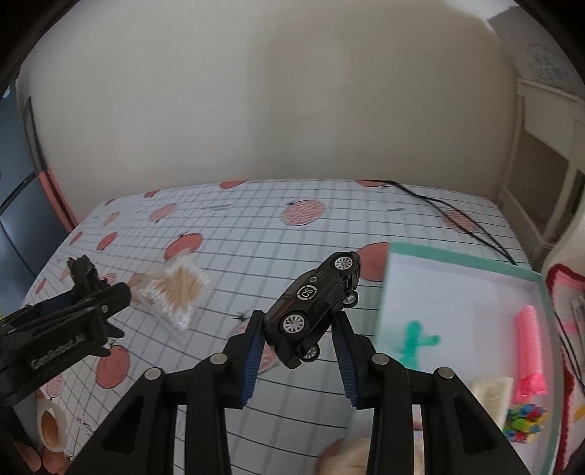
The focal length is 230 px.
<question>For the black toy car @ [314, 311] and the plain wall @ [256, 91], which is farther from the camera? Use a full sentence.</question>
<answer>Between the black toy car @ [314, 311] and the plain wall @ [256, 91], the one lying at greater depth is the plain wall.</answer>
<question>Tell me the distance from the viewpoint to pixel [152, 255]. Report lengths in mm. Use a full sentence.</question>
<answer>Relative to the camera, pixel [152, 255] sits at a depth of 327 millimetres.</answer>
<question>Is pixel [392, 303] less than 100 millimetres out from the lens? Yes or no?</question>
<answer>no</answer>
